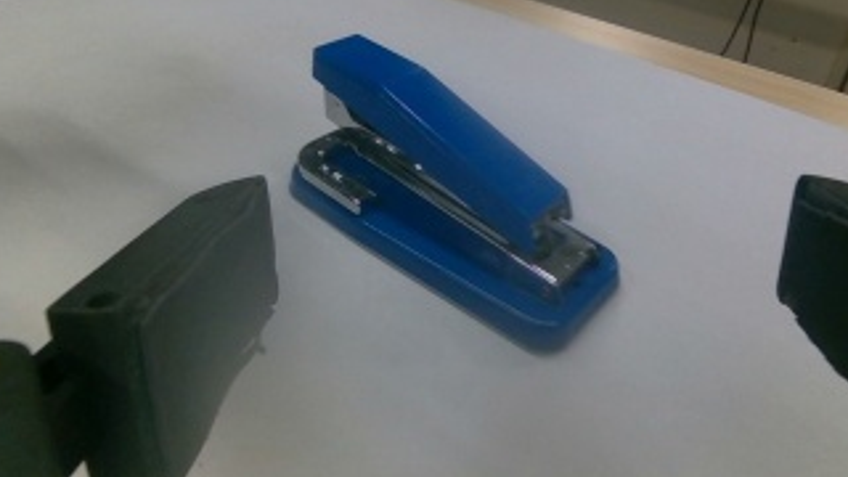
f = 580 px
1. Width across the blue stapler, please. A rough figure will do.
6 cm
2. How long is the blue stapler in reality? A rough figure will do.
13 cm
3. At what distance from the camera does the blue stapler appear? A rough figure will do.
21 cm
